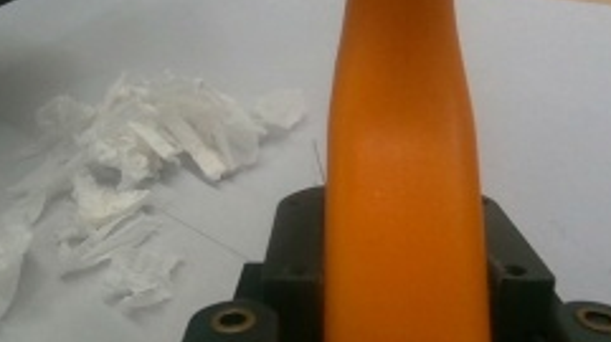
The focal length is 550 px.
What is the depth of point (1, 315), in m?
0.249
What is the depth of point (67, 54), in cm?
44.8
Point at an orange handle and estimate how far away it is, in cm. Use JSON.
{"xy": [406, 335], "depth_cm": 7.1}
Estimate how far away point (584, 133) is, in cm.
28.4
